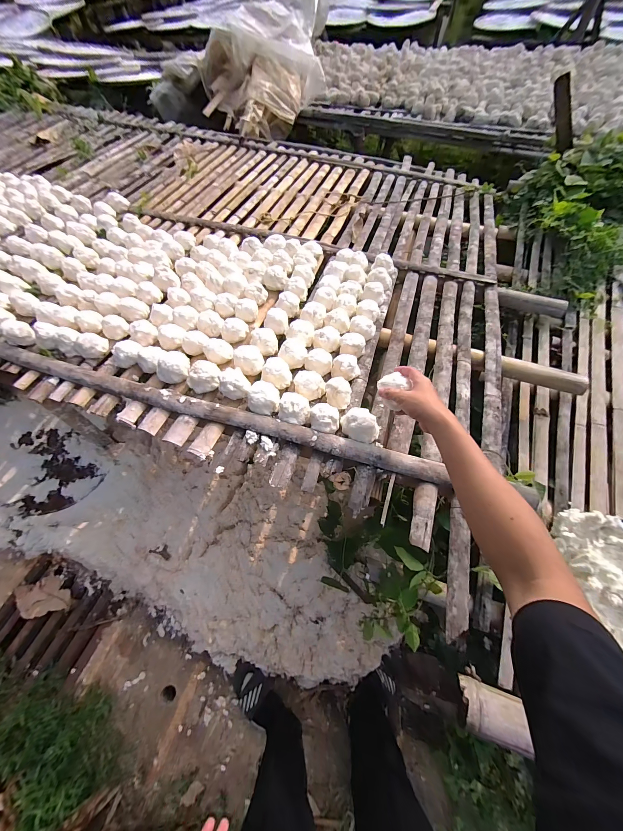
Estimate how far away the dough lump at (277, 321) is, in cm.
86.3
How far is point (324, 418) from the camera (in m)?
0.65
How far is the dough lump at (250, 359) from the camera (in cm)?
77.0
